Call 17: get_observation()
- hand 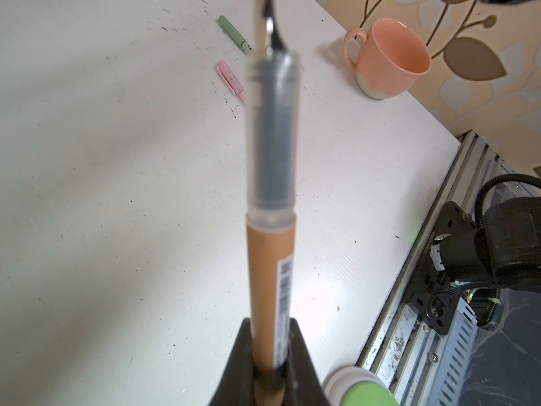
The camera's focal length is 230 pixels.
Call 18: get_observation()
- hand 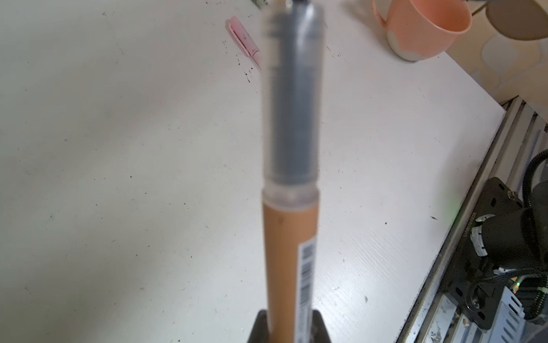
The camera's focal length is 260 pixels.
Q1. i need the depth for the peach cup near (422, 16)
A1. The camera is 34.2 cm from the peach cup near (422, 16).

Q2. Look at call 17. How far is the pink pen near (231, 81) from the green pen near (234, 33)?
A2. Straight line: 9.0 cm.

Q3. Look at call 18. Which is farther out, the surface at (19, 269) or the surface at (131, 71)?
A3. Probably the surface at (131, 71).

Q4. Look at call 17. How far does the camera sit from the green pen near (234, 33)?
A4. The depth is 36.7 cm.

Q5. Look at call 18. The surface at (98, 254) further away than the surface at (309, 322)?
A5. yep

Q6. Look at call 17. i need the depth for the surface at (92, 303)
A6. Somewhere near 21.4 cm.

